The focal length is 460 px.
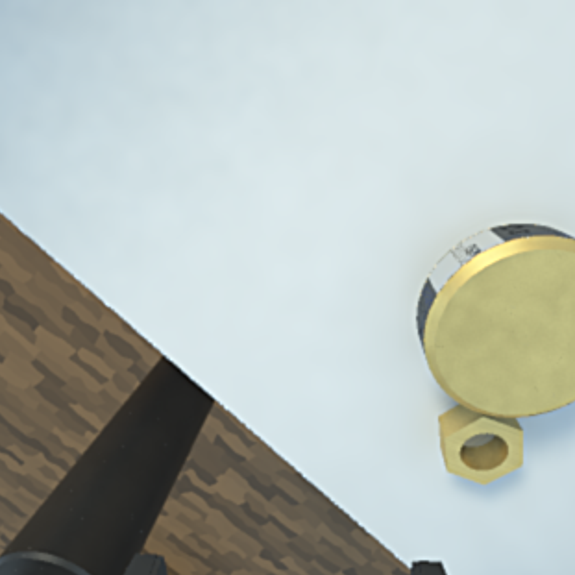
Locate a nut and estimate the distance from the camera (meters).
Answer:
(483, 455), 0.241 meters

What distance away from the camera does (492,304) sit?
18.8 centimetres

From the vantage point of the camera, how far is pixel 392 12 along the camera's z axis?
194 mm

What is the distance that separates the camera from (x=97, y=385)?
50.49 inches

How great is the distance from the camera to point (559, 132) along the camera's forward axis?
0.198m

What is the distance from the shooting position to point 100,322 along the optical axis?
47.90 inches

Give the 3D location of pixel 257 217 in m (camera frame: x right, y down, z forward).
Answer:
(-0.014, -0.032, 0.225)

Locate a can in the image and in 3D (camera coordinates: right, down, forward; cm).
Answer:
[522, 320], at (9.8, 1.5, 18.8)

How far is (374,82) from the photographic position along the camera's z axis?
0.202 m

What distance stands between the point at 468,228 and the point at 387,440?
12.5 centimetres

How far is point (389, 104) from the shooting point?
203mm

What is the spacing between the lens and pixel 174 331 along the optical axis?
250 millimetres

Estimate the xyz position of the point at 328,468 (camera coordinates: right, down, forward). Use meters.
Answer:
(0.025, 0.110, 0.267)
